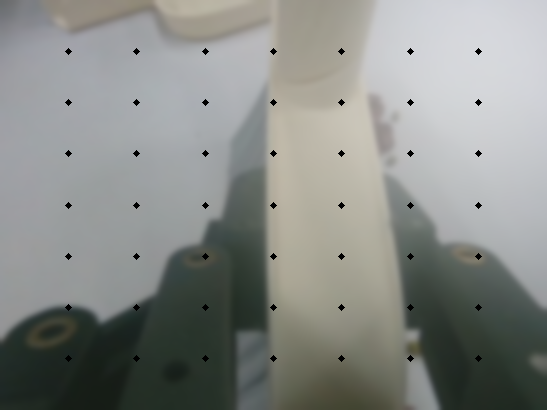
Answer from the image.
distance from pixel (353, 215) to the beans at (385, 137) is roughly 12.0 cm
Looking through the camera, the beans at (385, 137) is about 18.6 cm away.
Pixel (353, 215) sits 7.8 cm from the camera.
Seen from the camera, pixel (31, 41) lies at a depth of 29.2 cm.
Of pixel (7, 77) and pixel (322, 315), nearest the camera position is pixel (322, 315).
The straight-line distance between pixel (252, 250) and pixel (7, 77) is 28.2 cm.
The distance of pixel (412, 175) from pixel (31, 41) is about 30.2 cm.
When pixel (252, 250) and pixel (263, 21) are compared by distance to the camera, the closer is pixel (252, 250).
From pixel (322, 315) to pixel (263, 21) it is 24.5 cm.
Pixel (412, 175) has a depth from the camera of 17.4 cm.
